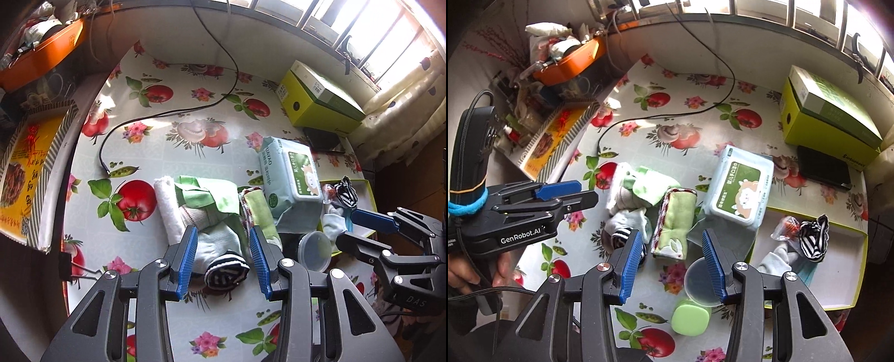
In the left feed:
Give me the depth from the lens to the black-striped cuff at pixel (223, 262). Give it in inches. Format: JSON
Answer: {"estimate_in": 7.9}
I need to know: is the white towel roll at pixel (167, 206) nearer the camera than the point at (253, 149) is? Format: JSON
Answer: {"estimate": true}
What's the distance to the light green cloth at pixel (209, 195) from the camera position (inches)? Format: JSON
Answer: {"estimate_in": 8.7}
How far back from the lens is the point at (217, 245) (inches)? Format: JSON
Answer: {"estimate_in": 8.6}
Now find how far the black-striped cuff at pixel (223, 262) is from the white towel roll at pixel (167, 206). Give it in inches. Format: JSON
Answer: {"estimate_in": 4.0}
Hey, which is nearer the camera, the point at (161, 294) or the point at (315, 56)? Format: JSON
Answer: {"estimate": "point at (161, 294)"}
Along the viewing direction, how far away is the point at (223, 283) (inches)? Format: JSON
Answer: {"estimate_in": 8.4}
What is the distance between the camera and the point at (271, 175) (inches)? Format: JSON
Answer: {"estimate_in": 11.1}
